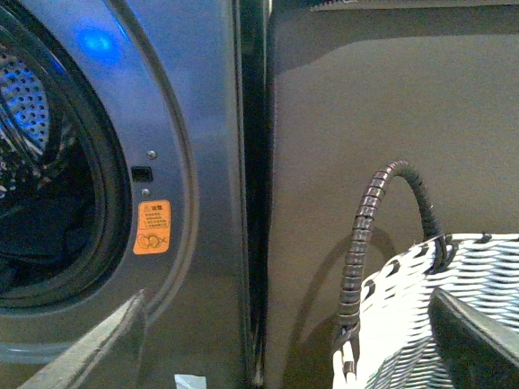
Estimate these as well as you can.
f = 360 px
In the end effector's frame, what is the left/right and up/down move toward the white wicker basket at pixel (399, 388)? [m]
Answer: Go 0.164 m right and 0.302 m down.
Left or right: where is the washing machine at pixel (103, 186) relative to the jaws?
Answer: Left.
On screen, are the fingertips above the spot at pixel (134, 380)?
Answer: Yep.
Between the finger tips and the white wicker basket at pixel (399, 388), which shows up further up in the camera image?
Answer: In the camera image, the finger tips appear further up.
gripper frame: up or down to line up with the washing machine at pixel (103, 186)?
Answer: Shift down.
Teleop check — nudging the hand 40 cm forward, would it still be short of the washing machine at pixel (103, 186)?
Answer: Nope
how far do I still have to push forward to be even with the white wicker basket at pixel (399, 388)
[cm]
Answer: Roughly 18.1 cm ahead of the tips.
